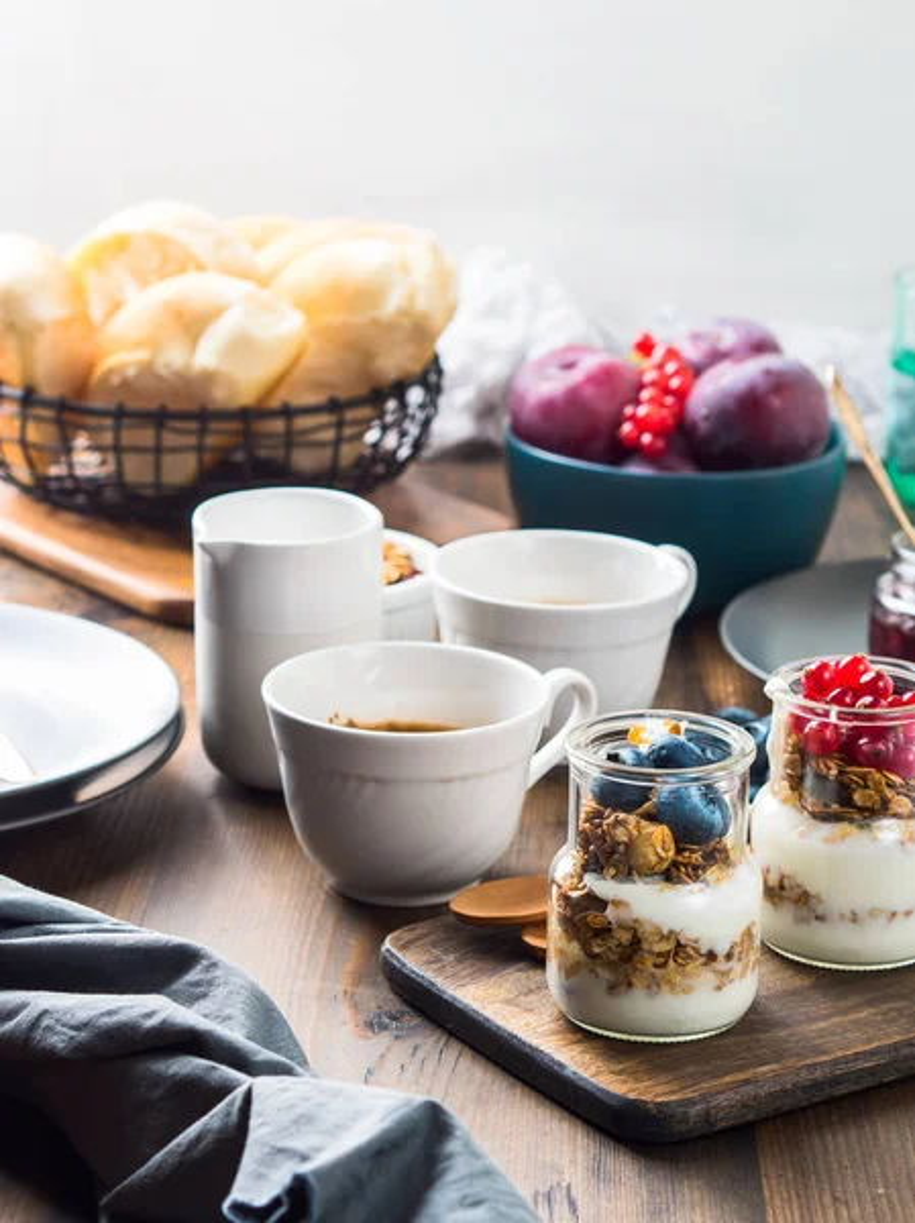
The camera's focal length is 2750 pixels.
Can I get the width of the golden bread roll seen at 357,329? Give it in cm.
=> 7.6 centimeters
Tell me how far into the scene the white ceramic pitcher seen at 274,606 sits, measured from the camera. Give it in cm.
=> 95.8 centimeters
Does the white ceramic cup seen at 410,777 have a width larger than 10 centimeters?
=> no
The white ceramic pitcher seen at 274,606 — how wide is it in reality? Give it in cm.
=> 6.8 centimeters
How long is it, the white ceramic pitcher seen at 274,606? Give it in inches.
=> 4.1 inches
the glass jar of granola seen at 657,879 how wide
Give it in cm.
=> 6.1 centimeters
